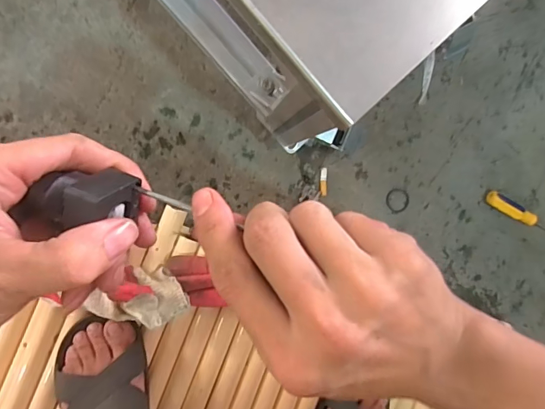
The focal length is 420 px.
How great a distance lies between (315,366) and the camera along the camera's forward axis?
15.7 centimetres

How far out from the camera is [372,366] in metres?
0.166

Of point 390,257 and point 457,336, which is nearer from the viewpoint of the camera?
point 390,257

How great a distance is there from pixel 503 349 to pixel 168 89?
0.498 m

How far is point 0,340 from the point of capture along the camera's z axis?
53.8 centimetres

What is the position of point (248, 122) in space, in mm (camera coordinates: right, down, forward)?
(-31, -112, 579)

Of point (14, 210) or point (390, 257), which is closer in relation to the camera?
point (390, 257)

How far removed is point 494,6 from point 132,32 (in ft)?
1.718

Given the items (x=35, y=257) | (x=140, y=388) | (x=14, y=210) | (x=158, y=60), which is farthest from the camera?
(x=158, y=60)

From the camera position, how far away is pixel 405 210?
0.616 meters

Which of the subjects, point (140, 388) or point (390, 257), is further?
point (140, 388)

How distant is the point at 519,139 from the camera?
625 millimetres

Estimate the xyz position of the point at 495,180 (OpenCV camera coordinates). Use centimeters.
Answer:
(34.4, -3.7, 62.5)

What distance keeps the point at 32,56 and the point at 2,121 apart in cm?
8.8

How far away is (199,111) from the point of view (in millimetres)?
570

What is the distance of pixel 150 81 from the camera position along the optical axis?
22.06 inches

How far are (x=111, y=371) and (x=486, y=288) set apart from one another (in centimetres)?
53.8

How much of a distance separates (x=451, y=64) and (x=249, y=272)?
560 mm

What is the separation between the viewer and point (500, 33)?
24.20 inches

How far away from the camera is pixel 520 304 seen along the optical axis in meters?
0.651

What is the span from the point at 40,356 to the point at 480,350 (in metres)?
0.506

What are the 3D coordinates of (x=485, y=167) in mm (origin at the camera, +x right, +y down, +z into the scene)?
(327, -57, 622)

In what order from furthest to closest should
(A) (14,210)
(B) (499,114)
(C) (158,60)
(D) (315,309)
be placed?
(B) (499,114) → (C) (158,60) → (A) (14,210) → (D) (315,309)
